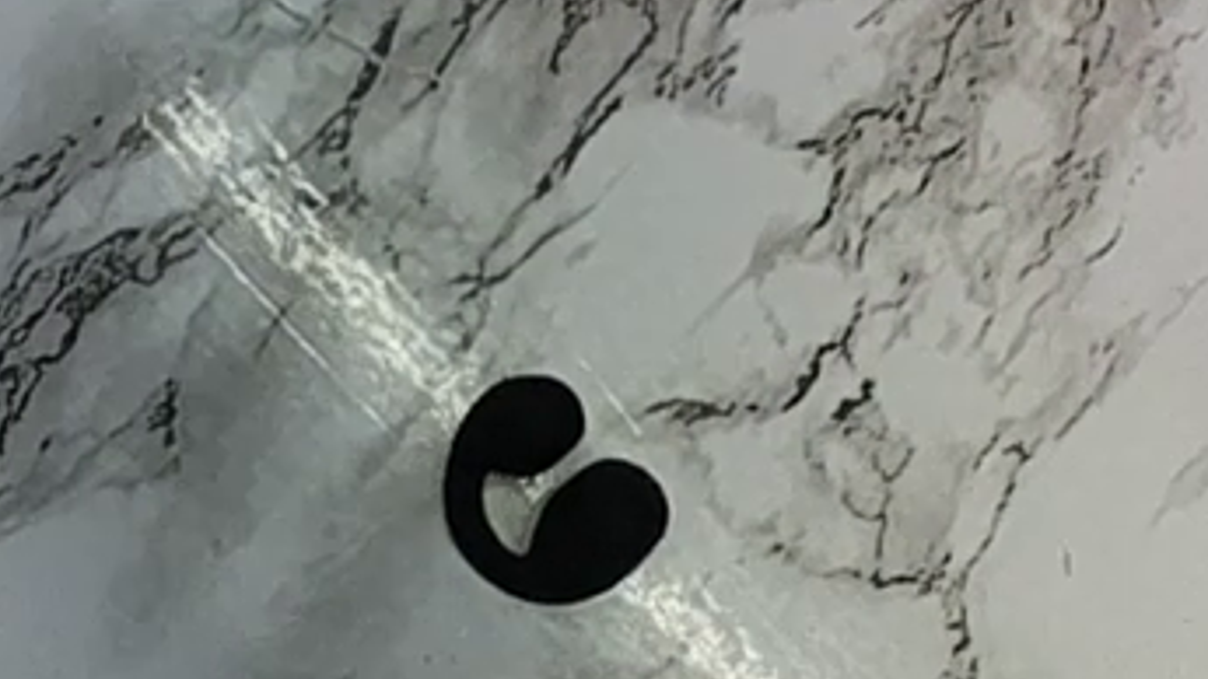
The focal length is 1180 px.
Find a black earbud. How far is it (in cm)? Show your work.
Position in the image: (604, 519)
Edge pixels: (466, 421), (618, 580)
Span in pixels = √((618 - 466)² + (580 - 421)²) = 220 px
Actual span ≈ 2.5 cm
Distance = focal length × actual span / span in pixels = 1180 × 2.5 / 220 = 13.4 cm
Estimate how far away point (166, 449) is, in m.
0.139
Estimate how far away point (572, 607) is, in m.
0.136
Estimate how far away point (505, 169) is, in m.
0.147
